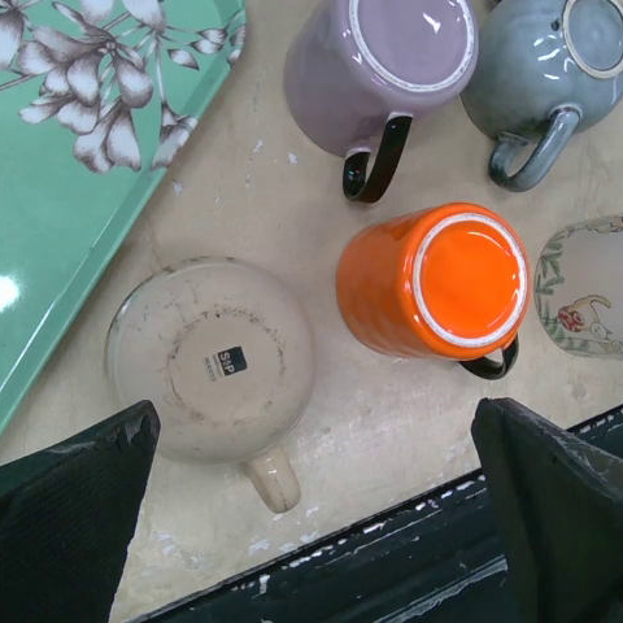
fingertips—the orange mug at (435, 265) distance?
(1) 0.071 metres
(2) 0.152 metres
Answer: 2
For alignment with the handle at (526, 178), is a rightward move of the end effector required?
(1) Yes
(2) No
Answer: 1
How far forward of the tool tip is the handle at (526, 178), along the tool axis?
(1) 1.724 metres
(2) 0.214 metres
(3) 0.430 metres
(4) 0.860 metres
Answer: 2
